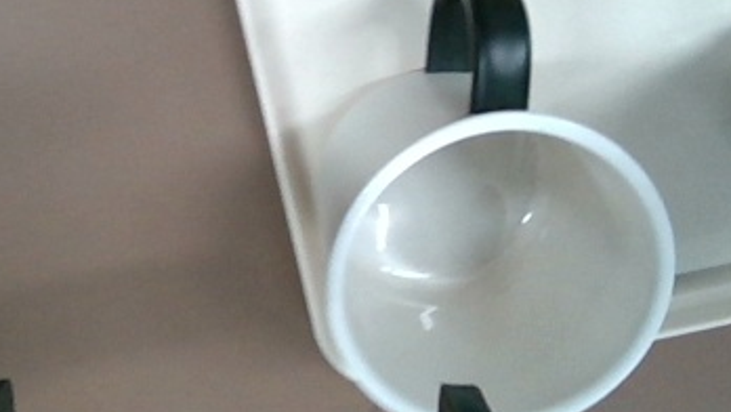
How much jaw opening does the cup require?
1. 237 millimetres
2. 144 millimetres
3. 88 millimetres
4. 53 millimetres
3
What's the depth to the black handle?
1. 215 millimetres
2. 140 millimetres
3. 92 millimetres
1
